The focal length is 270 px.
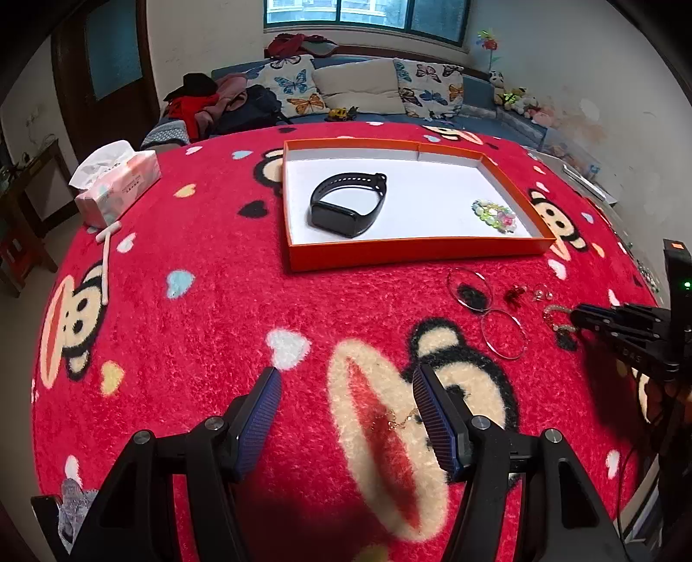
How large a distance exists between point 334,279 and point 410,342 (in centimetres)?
7.7

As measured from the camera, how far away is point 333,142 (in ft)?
0.970

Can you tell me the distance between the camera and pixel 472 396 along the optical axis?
0.537ft

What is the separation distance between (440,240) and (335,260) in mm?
88

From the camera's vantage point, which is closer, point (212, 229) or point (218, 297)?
point (218, 297)

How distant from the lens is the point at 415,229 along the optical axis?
25.1cm

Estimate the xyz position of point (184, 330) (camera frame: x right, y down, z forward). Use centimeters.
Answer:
(-12.5, 2.3, 17.6)

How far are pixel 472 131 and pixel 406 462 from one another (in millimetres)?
1925

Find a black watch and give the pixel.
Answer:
(346,203)

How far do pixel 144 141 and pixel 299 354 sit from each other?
4.230 feet

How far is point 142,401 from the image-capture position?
0.142 meters

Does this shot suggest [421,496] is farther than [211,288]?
No

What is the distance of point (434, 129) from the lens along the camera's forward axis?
438mm

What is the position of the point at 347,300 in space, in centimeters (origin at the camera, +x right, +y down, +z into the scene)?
(0.0, 0.0, 20.1)

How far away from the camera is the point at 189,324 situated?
180mm

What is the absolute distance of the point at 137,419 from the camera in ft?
0.438

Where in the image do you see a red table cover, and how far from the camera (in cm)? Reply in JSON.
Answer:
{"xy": [194, 311], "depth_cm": 18.6}

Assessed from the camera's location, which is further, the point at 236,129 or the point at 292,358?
the point at 236,129

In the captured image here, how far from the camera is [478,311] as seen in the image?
8.06 inches
